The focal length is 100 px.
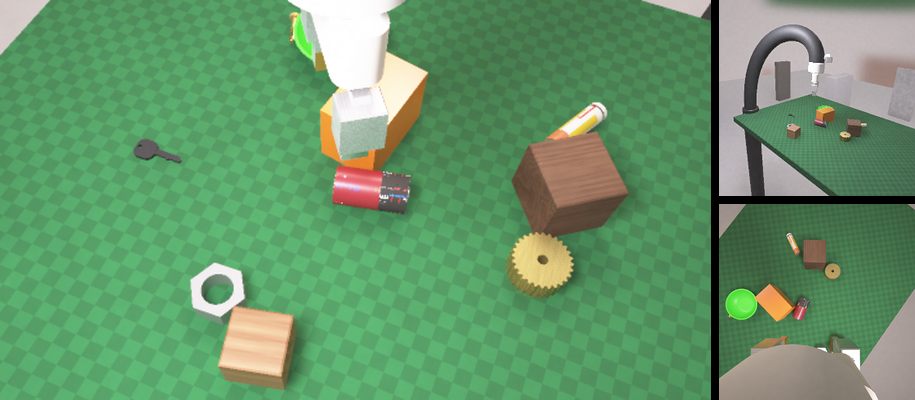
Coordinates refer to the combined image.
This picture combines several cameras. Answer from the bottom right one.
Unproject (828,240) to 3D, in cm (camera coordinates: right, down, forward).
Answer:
(3.9, -20.1, 32.7)

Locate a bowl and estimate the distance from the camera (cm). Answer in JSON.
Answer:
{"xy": [741, 304], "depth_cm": 31.1}

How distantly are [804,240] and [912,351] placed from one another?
170.8 centimetres

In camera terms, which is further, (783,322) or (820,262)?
(783,322)

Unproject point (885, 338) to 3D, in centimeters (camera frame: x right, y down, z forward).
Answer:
(82.8, 44.5, 120.4)

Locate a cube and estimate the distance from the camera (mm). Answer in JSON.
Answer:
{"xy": [814, 254], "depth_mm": 265}

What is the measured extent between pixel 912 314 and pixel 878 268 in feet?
4.389

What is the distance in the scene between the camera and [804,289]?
1.057 ft

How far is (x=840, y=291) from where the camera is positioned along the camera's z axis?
1.071 feet

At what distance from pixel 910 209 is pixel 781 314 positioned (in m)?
0.537

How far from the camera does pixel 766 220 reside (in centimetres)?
32.1

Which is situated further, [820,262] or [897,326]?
[897,326]

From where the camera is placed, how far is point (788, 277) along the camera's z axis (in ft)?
1.053

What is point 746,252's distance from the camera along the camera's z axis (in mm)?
317

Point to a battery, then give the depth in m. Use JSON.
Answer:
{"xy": [800, 309], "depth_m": 0.288}

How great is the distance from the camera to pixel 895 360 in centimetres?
120.5

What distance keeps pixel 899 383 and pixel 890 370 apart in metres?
0.186

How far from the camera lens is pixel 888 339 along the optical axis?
3.955 feet

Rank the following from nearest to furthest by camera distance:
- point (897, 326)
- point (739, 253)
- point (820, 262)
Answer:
point (820, 262), point (739, 253), point (897, 326)

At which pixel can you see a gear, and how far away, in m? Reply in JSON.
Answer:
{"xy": [833, 269], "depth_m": 0.303}

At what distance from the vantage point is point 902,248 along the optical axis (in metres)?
0.335

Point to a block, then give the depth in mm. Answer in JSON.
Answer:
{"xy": [775, 302], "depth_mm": 258}
